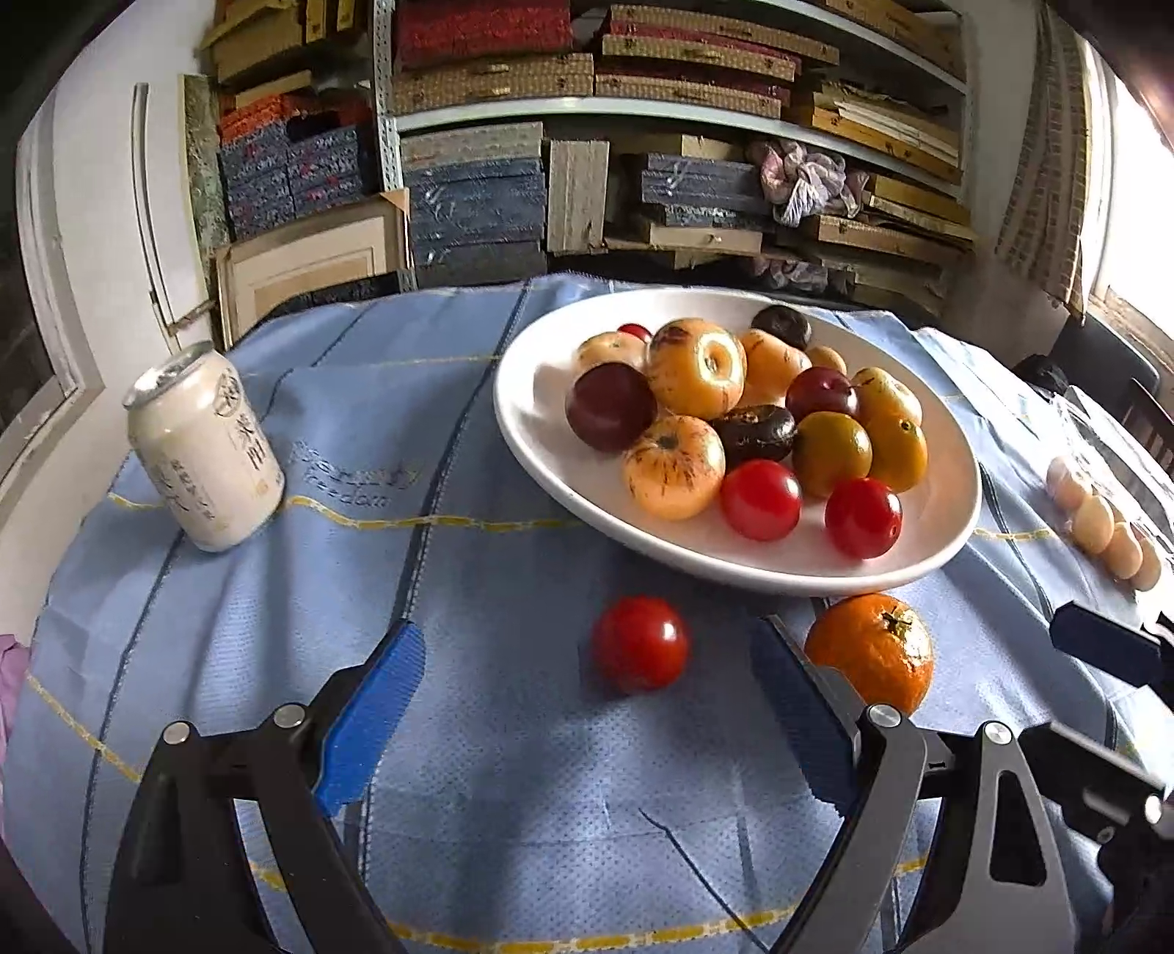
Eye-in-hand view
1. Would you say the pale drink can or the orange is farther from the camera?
the pale drink can
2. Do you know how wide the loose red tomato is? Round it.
approx. 3 cm
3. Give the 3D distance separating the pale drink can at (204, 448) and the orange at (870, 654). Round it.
approx. 25 cm
